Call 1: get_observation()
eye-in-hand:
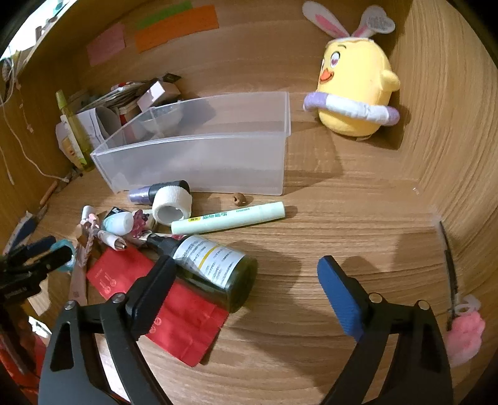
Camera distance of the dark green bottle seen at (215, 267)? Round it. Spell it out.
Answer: four inches
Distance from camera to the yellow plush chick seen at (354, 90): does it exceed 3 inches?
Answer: yes
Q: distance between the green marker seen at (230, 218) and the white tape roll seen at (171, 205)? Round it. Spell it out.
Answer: two inches
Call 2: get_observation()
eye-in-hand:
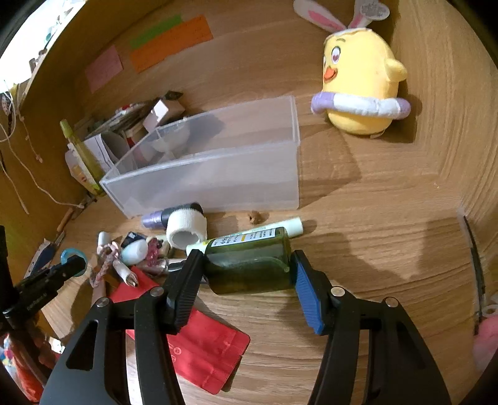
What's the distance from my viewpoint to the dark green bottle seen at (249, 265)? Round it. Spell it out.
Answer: four inches
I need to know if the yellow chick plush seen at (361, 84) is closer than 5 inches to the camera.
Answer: no
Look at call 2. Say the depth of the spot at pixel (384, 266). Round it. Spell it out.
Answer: five inches
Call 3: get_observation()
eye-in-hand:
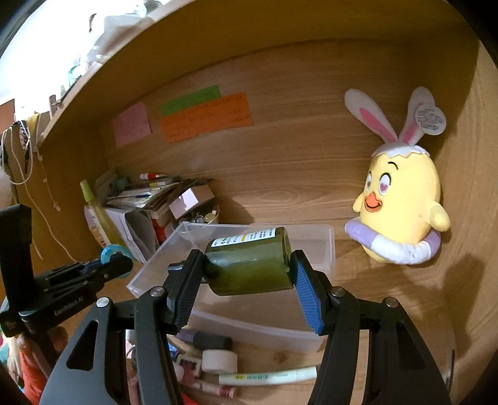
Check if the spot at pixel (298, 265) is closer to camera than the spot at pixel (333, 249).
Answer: yes
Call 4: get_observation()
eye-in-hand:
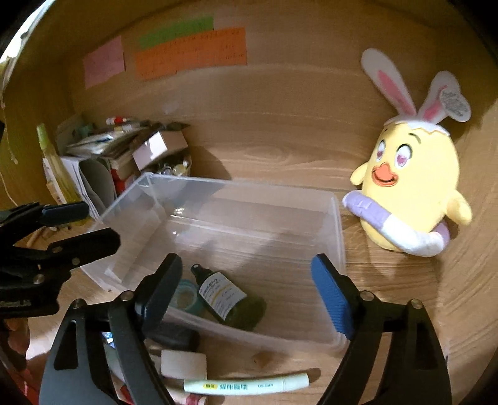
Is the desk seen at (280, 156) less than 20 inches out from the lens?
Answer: yes
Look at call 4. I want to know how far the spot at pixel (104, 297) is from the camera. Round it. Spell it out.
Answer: seven inches
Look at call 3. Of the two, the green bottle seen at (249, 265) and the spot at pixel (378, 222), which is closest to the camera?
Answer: the green bottle seen at (249, 265)
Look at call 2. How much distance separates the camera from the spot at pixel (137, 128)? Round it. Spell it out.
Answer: fourteen inches
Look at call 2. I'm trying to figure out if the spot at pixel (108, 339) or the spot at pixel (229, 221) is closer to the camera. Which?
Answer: the spot at pixel (108, 339)
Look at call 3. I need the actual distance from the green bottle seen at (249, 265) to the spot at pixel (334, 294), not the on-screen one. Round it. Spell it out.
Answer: two inches
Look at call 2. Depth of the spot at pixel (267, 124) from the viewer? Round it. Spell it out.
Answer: eleven inches
